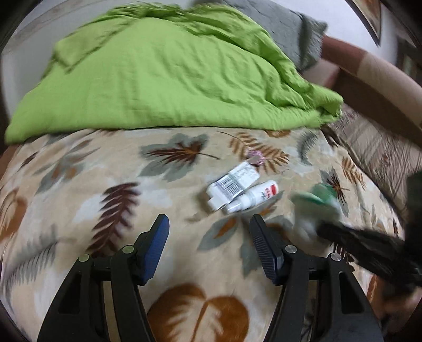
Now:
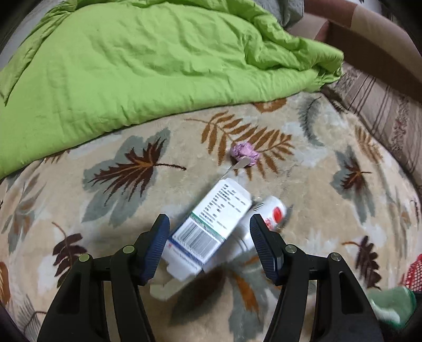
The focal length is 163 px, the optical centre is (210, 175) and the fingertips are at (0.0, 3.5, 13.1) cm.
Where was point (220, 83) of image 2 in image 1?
[245, 111]
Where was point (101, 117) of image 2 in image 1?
[159, 113]
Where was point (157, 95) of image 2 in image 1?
[202, 109]
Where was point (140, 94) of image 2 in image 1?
[190, 105]
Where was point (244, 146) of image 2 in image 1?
[257, 153]
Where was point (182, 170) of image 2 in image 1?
[217, 159]
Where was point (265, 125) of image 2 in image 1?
[271, 145]
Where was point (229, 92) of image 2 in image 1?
[250, 119]
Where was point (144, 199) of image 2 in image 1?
[191, 170]
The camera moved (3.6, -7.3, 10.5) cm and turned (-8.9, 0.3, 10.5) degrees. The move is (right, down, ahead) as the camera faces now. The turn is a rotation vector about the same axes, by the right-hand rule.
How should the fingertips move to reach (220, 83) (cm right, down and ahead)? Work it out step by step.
Same point in image 1: (245, 111)
Lens distortion: too large to triangulate
Estimated depth ≈ 27.7 cm
Right of the camera ≈ 2.0 cm
Down from the camera ≈ -17.7 cm
Offset = (right, down, depth) − fingertips = (2.0, -17.7, 27.7) − (0.0, 3.5, 13.1) = (2.0, -21.2, 14.6) cm
If I closed now, would that point be between the fingertips? no
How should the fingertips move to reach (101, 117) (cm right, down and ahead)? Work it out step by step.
Same point in image 1: (159, 113)
Lens distortion: too large to triangulate
Estimated depth ≈ 21.4 cm
Right of the camera ≈ -18.2 cm
Down from the camera ≈ -9.7 cm
Offset = (right, down, depth) − fingertips = (-18.2, -9.7, 21.4) − (0.0, 3.5, 13.1) = (-18.2, -13.2, 8.3) cm
If I closed now, would that point be between the fingertips? no
